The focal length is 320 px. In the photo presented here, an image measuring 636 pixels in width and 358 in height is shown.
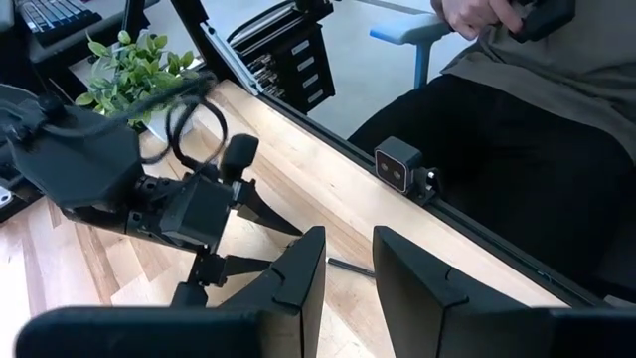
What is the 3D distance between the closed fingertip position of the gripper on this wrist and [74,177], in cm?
19.6

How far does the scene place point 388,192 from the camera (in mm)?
365

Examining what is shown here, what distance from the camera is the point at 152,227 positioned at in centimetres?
26.7

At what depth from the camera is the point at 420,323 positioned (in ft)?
0.225

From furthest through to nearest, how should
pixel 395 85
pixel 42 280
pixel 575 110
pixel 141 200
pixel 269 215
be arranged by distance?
pixel 395 85, pixel 575 110, pixel 42 280, pixel 269 215, pixel 141 200

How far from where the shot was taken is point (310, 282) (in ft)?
0.221

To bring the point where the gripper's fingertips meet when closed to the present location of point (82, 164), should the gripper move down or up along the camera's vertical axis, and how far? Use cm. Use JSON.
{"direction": "up", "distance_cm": 3.0}

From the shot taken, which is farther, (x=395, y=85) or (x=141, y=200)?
(x=395, y=85)

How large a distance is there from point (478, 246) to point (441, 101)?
412 millimetres

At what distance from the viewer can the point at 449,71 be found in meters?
0.679

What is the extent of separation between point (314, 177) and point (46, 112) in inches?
10.40

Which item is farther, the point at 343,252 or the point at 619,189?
the point at 619,189

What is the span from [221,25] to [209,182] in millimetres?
442

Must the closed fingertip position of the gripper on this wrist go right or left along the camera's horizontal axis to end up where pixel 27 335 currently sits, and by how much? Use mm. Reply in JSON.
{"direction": "left", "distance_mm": 42}

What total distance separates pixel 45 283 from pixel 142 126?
282 mm

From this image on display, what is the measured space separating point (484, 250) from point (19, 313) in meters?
0.527

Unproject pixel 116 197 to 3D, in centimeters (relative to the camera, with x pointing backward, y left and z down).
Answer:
(-22.1, 14.1, 1.1)

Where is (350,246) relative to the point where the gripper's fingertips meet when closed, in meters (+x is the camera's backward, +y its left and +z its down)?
(-0.225, -0.020, 0.047)

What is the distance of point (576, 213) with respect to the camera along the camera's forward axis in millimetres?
470

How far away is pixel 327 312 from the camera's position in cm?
29.8

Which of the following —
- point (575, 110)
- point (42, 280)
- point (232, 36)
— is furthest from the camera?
point (232, 36)

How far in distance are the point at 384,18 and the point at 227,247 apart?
2258 mm

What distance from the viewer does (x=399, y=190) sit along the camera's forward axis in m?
0.348

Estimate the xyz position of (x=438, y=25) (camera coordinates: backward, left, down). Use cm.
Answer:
(-72.3, -26.7, -35.5)

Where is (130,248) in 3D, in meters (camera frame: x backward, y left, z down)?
(-0.404, 0.240, 0.083)

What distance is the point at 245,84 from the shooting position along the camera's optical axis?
1.819 feet

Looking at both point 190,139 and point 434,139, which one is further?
point 434,139
